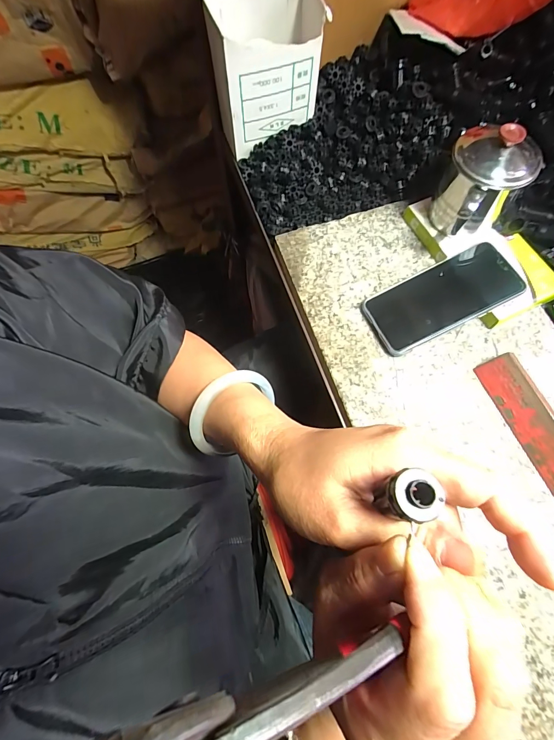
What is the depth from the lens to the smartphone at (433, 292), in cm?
37.0
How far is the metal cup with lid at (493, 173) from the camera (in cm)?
35.0
